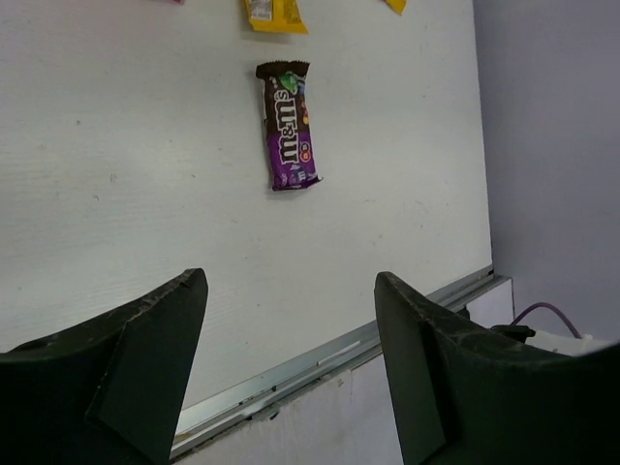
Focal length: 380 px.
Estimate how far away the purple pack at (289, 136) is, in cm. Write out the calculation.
Physical size ≈ 12.6 cm
Edge pixels: (282, 61), (294, 189)
Size in the image = √((294 − 282)² + (189 − 61)²) = 129 px
Distance from the camera = focal length × physical size ÷ size in the image = 380 × 12.6 ÷ 129 = 37.1 cm
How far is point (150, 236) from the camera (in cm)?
31.0
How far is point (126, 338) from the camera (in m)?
0.085
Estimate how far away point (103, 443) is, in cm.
7.7
